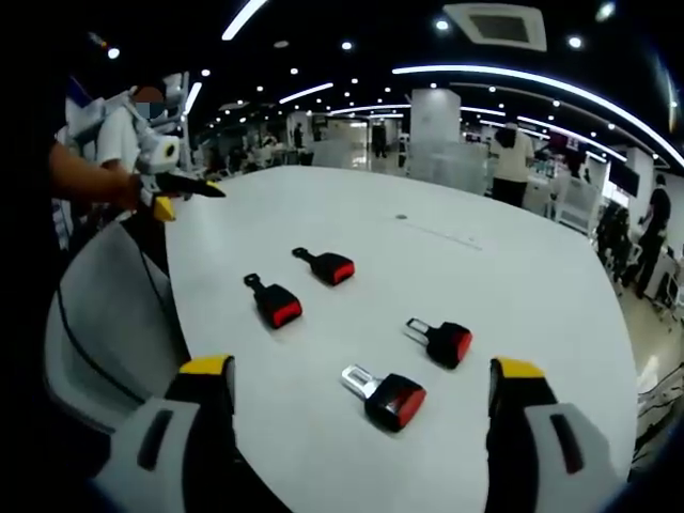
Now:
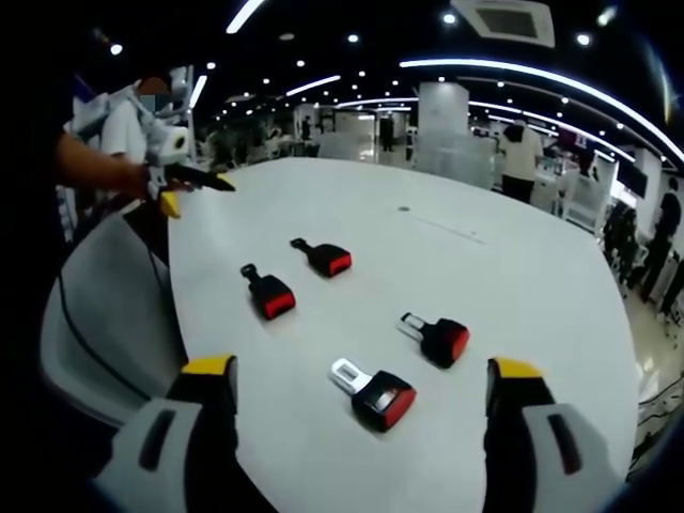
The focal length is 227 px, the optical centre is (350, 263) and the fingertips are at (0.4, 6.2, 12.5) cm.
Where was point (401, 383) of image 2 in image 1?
[412, 384]
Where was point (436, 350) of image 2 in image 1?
[442, 352]
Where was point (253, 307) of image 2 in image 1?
[260, 316]
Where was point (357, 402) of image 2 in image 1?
[370, 405]
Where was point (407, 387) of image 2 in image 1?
[418, 388]
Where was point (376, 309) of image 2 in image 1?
[380, 315]
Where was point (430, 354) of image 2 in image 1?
[436, 356]
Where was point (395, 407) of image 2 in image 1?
[408, 408]
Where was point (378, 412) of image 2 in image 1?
[393, 412]
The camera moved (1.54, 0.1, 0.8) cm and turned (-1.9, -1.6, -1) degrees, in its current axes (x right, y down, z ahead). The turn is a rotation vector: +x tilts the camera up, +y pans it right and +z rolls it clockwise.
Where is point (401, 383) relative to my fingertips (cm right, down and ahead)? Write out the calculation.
In image 1: (412, 384)
Lens distortion: too large to triangulate
Estimated depth: about 18.6 cm
Right of the camera: about 4.7 cm
Down from the camera: about 11.1 cm
Offset = (right, down, depth) - fingertips = (4.7, 11.1, 18.6) - (0.4, 6.2, 12.5) = (4.3, 4.9, 6.1) cm
Between the fingers? no
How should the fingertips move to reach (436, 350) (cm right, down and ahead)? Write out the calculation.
In image 1: (442, 352)
Lens distortion: too large to triangulate
Estimated depth: about 22.3 cm
Right of the camera: about 9.4 cm
Down from the camera: about 9.5 cm
Offset = (right, down, depth) - fingertips = (9.4, 9.5, 22.3) - (0.4, 6.2, 12.5) = (9.0, 3.3, 9.8) cm
Between the fingers? no
